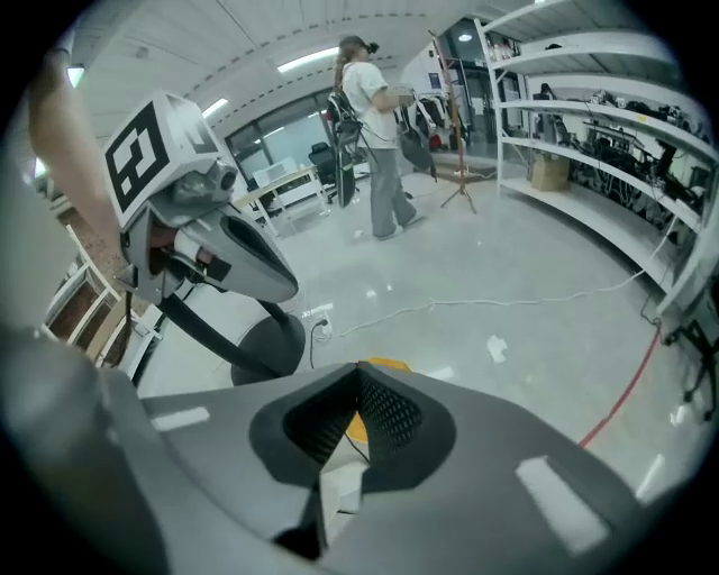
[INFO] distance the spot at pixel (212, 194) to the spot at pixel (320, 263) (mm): 1386
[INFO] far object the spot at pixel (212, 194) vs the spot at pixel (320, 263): spot at pixel (320, 263)
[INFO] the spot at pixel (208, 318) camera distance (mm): 1383
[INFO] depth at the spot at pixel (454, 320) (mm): 732
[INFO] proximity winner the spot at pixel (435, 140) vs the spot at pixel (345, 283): spot at pixel (345, 283)
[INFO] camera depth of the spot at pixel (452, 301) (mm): 809
